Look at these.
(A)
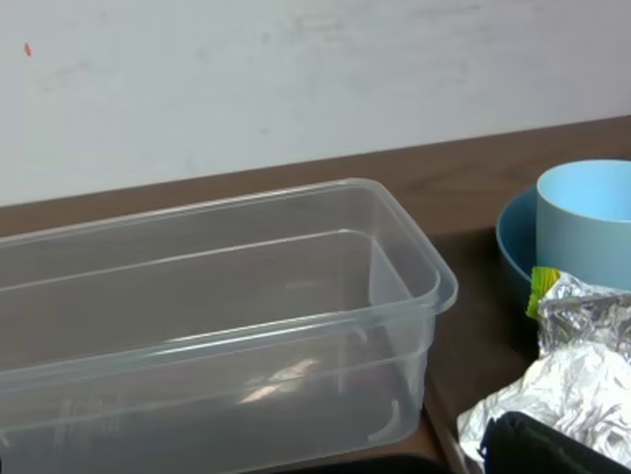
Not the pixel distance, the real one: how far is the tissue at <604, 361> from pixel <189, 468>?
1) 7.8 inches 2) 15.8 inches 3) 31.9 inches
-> 1)
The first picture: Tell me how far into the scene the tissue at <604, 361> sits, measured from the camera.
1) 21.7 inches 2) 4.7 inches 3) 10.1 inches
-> 3)
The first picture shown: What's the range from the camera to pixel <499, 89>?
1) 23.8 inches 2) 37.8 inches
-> 1)
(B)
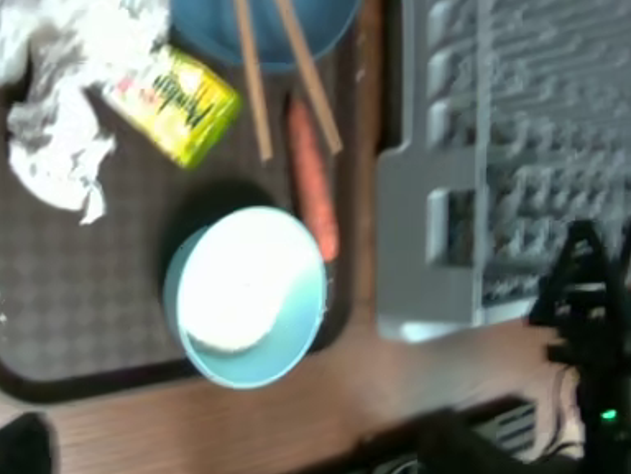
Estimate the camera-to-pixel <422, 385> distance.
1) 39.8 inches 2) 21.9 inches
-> 2)
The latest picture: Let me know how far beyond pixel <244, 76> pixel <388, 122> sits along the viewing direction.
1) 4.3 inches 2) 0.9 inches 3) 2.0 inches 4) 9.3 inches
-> 1)
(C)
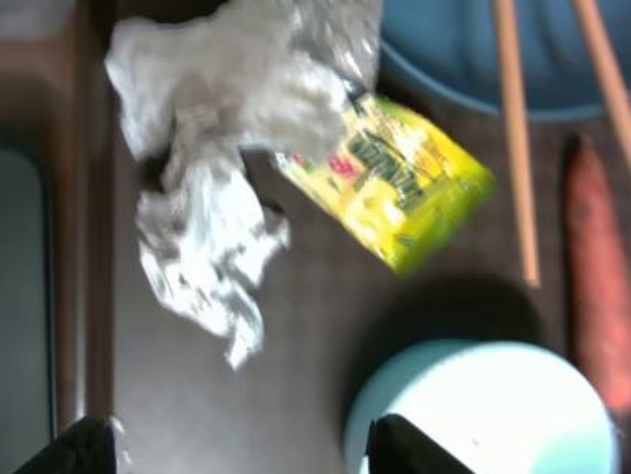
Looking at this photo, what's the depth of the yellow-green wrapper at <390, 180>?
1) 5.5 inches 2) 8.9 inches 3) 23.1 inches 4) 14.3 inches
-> 2)
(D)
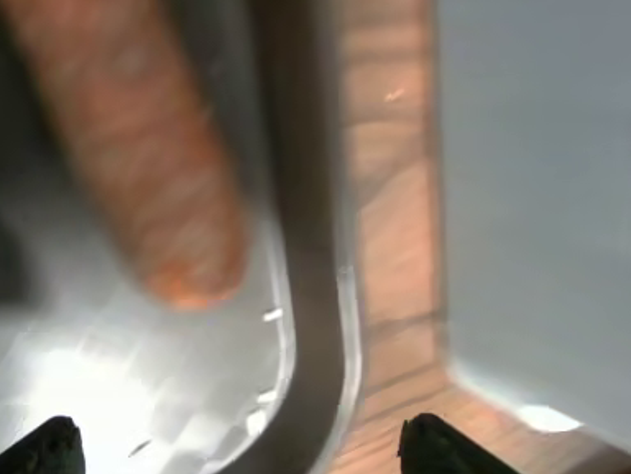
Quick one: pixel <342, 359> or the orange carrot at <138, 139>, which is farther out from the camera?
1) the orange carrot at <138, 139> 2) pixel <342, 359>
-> 2)
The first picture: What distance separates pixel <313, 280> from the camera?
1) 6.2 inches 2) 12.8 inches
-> 2)
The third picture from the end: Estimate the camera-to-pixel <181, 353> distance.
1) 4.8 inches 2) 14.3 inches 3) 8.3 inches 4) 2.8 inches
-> 2)
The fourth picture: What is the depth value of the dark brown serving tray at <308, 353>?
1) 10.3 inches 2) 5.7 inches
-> 2)
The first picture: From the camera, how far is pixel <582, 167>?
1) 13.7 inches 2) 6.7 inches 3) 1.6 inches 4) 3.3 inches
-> 1)
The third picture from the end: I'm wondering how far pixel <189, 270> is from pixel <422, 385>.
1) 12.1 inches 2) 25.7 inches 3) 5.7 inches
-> 1)
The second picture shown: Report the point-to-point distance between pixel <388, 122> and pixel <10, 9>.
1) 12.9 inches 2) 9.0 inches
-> 1)
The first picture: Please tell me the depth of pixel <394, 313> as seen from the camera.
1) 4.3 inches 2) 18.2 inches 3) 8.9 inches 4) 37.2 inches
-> 3)
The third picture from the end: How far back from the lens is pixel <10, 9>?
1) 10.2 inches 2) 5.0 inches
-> 1)
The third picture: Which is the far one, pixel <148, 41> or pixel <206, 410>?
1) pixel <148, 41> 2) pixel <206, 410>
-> 2)
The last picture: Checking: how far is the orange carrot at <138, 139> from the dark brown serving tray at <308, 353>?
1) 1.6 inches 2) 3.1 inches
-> 2)
